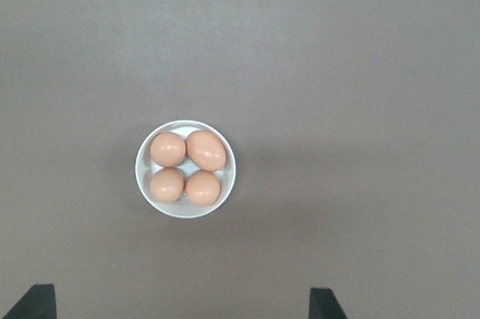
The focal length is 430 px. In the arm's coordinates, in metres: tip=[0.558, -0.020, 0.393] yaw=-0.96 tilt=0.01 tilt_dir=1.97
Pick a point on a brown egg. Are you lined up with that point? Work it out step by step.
Brown egg: at (205, 150)
Going straight down, the gripper lands at: (205, 157)
Offset right in the picture ≈ 0.001 m
Offset up in the picture ≈ 0.009 m
Picture right, in the arm's axes = (cos(yaw), sin(yaw)) = (cos(-0.96), sin(-0.96)) = (0.574, -0.819)
Picture up, in the arm's axes = (-sin(yaw), cos(yaw)) = (0.819, 0.574)
Move = offset right × picture right + offset up × picture up = 0.001 × (0.574, -0.819) + 0.009 × (0.819, 0.574) = (0.008, 0.004) m
New position = tip + move = (0.558, -0.020) + (0.008, 0.004) = (0.566, -0.016) m
Length of the move = √(0.008² + 0.004²) = 0.009 m
Lined up (within 0.02 m)? 0.009 < 0.02, so yes
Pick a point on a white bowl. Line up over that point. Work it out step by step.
White bowl: at (183, 209)
Going straight down, the gripper lands at: (205, 157)
Offset right in the picture ≈ -0.027 m
Offset up in the picture ≈ -0.063 m
Picture right, in the arm's axes = (cos(yaw), sin(yaw)) = (cos(-0.96), sin(-0.96)) = (0.574, -0.819)
Picture up, in the arm's axes = (-sin(yaw), cos(yaw)) = (0.819, 0.574)
Move = offset right × picture right + offset up × picture up = -0.027 × (0.574, -0.819) + (-0.063) × (0.819, 0.574) = (-0.067, -0.014) m
New position = tip + move = (0.558, -0.020) + (-0.067, -0.014) = (0.491, -0.034) m
Length of the move = √((-0.067)² + (-0.014)²) = 0.068 m
Lined up already (within 0.02 m)? 0.068 ≥ 0.02, so no
